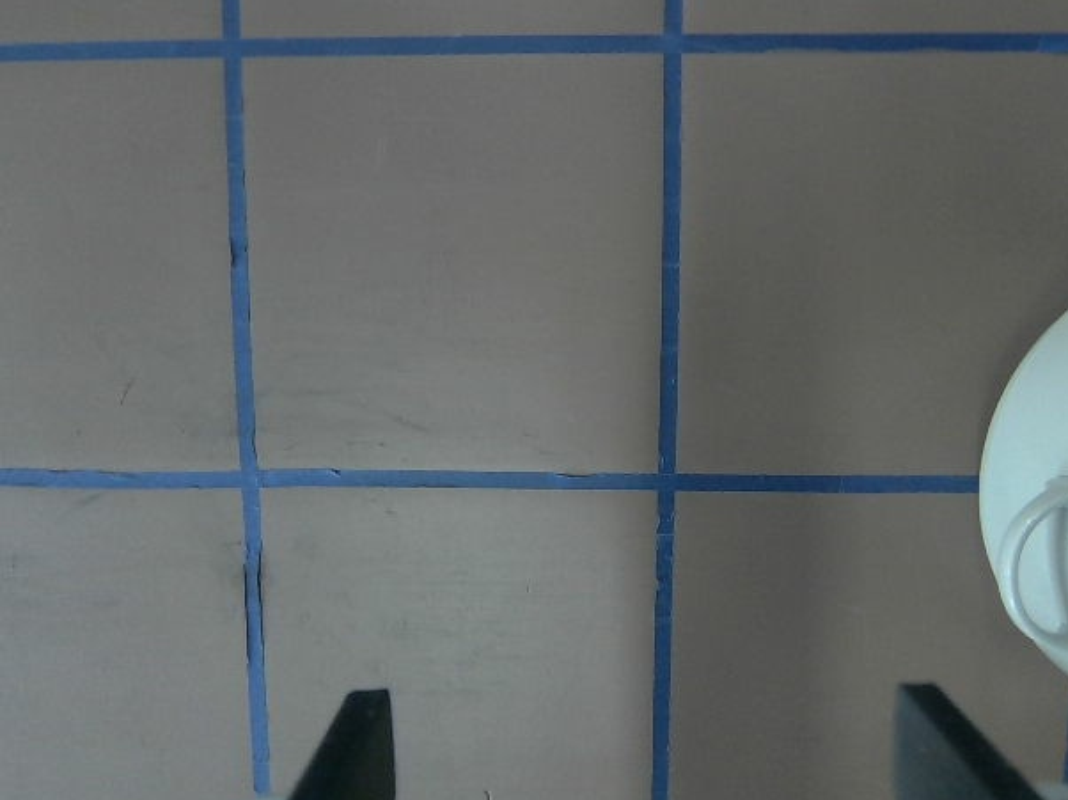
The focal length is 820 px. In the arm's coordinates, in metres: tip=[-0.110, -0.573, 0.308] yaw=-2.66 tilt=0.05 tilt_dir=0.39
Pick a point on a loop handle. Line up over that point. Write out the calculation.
Loop handle: at (1047, 557)
Where the gripper would land: (619, 458)
Offset right in the picture ≈ 0.182 m
Offset up in the picture ≈ -0.027 m
Picture right, in the arm's axes = (cos(yaw), sin(yaw)) = (cos(-2.66), sin(-2.66)) = (-0.886, -0.463)
Picture up, in the arm's axes = (-sin(yaw), cos(yaw)) = (0.463, -0.886)
Move = offset right × picture right + offset up × picture up = 0.182 × (-0.886, -0.463) + (-0.027) × (0.463, -0.886) = (-0.174, -0.060) m
Goal = tip + move = (-0.110, -0.573) + (-0.174, -0.060) = (-0.284, -0.633) m
Distance to move = √((-0.174)² + (-0.060)²) = 0.184 m
Lined up before the move (within 0.02 m)? 0.184 ≥ 0.02, so no
